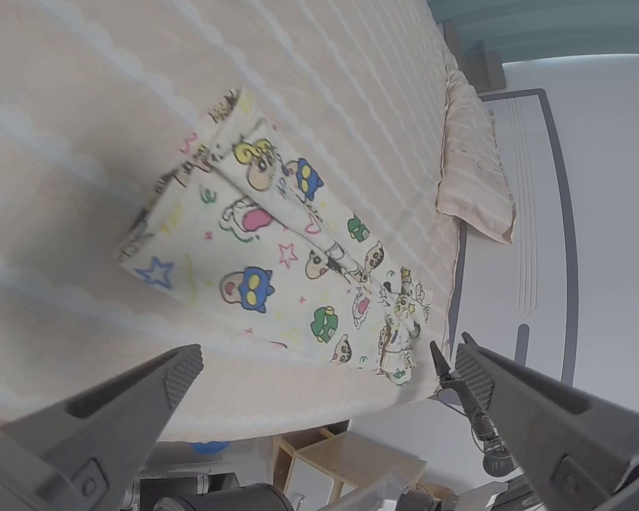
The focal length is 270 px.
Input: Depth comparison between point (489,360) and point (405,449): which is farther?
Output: Point (405,449).
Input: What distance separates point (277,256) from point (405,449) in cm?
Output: Roughly 107.6 centimeters.
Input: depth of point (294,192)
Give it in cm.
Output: Roughly 26.0 centimeters.
